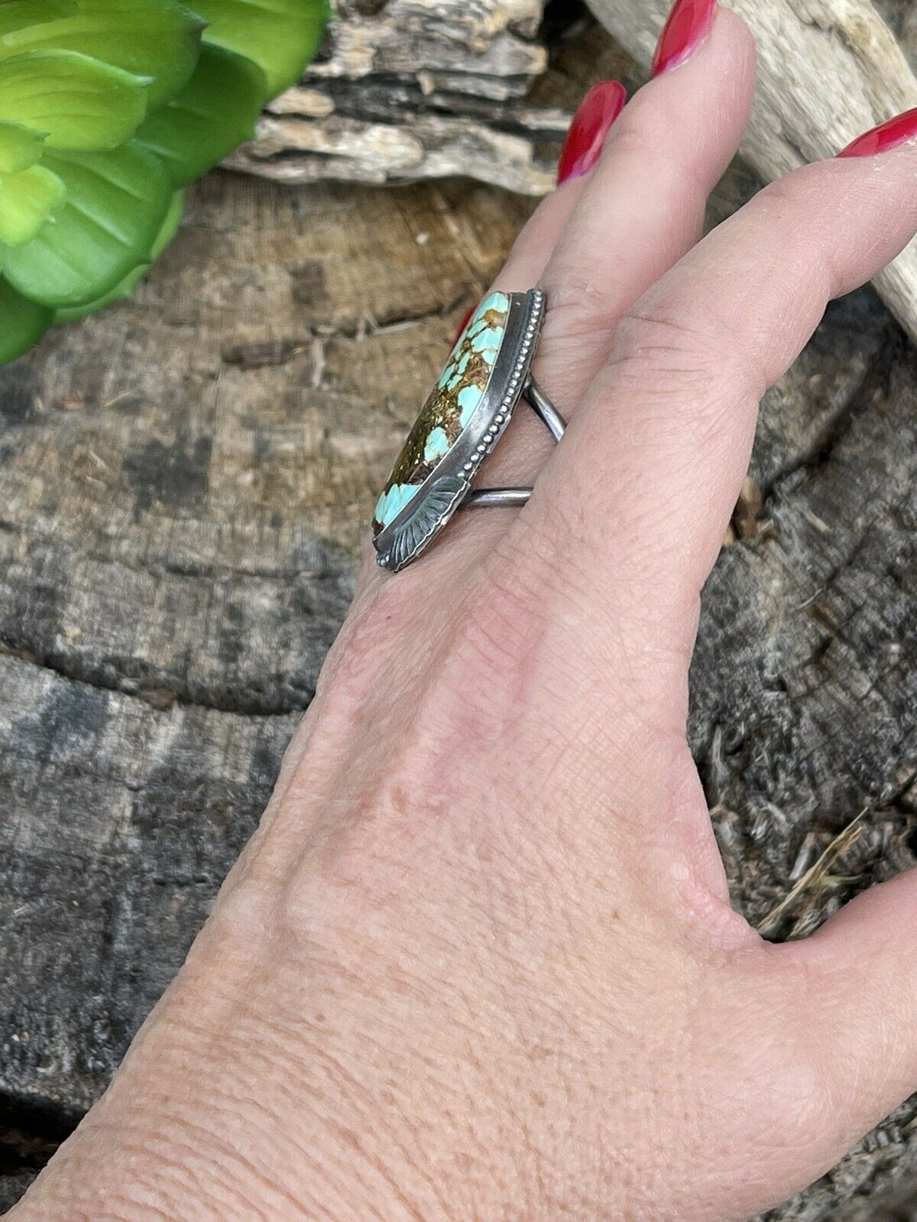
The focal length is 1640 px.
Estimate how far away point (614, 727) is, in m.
0.168
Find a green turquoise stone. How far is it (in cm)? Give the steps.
Pixel: (446, 406)
Endpoints: (378, 531), (505, 293)
Span in pixels = √((505 − 378)² + (531 − 293)²) = 270 px
Physical span ≈ 3.1 cm
Depth = focal length × physical span ÷ span in pixels = 1640 × 3.1 ÷ 270 = 18.8 cm
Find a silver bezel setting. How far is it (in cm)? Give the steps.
Pixel: (468, 440)
Endpoints: (393, 572), (542, 293)
Span in pixels = √((542 − 393)² + (572 − 293)²) = 316 px
Physical span ≈ 3.6 cm
Depth = focal length × physical span ÷ span in pixels = 1640 × 3.6 ÷ 316 = 18.7 cm
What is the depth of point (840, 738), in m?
0.199
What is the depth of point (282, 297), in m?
0.240
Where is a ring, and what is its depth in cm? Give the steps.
Pixel: (464, 428)
Endpoints: (388, 570), (537, 289)
Span in pixels = √((537 − 388)² + (570 − 289)²) = 318 px
Physical span ≈ 3.7 cm
Depth = focal length × physical span ÷ span in pixels = 1640 × 3.7 ÷ 318 = 19.1 cm
